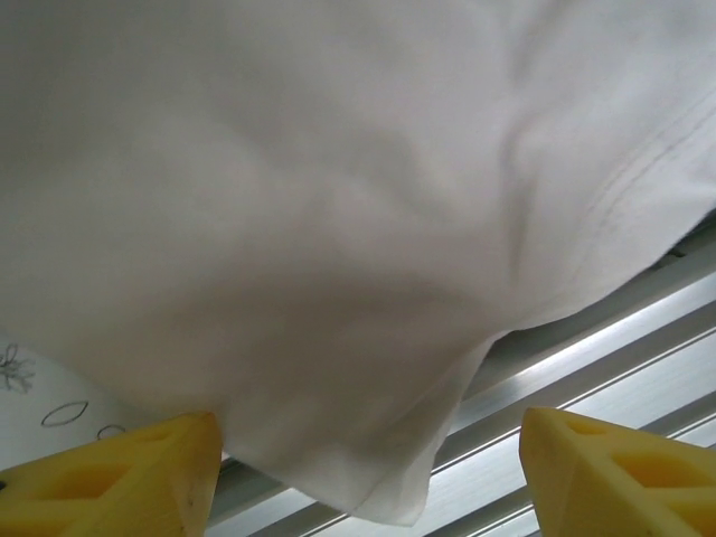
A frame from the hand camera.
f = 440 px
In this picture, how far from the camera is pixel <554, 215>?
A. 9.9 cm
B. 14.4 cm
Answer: A
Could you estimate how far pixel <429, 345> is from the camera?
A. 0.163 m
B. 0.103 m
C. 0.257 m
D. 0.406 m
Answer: B
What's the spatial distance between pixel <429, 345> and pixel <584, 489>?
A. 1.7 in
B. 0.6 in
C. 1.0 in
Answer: A
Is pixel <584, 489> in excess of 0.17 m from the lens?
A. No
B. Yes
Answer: A
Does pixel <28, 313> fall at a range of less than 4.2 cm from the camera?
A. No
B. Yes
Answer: A
